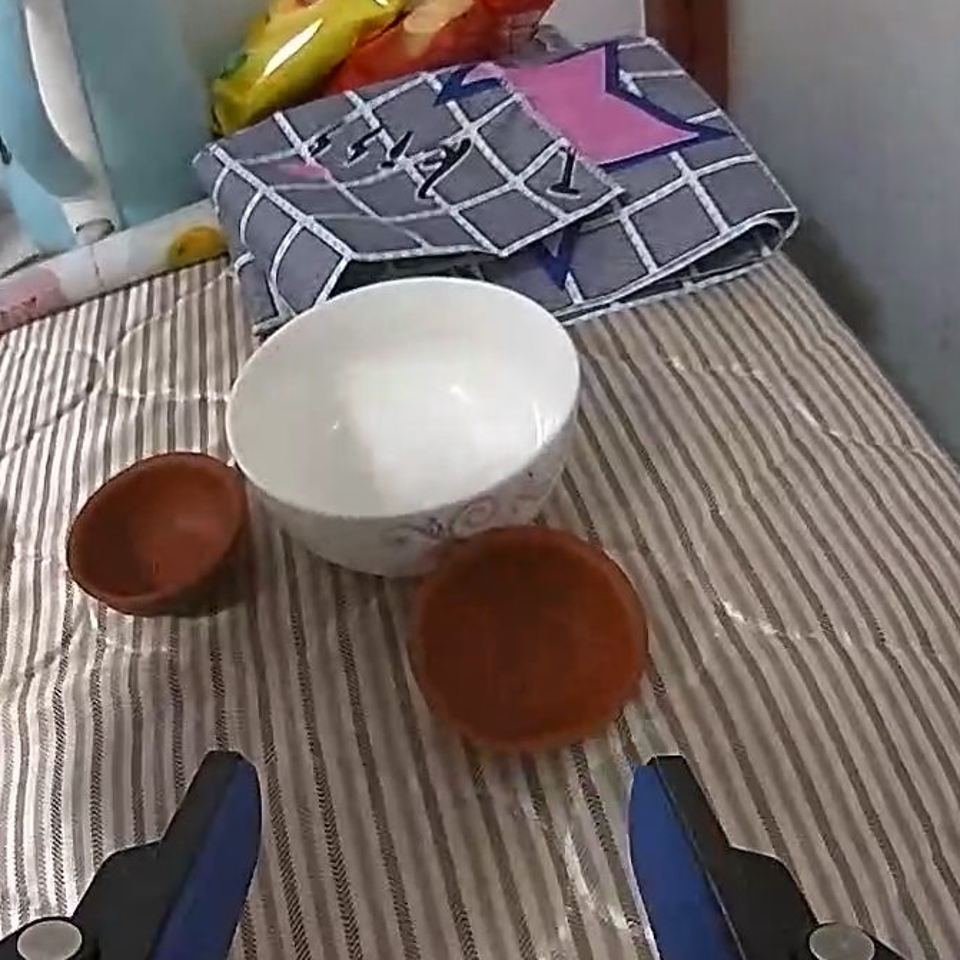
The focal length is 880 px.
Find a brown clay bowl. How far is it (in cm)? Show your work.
Pixel: (527, 624)
Edges: (411, 638), (645, 638)
Apparent size = 645 - 411 = 234 px
True size ≈ 7.1 cm
Depth = focal length × true size / apparent size = 880 × 7.1 / 234 = 26.7 cm
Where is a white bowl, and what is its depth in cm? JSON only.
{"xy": [399, 424], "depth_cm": 33.8}
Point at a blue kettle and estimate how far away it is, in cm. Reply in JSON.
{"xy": [98, 95], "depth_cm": 42.9}
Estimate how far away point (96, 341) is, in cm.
44.8
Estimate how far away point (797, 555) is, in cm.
30.1
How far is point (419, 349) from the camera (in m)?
0.338
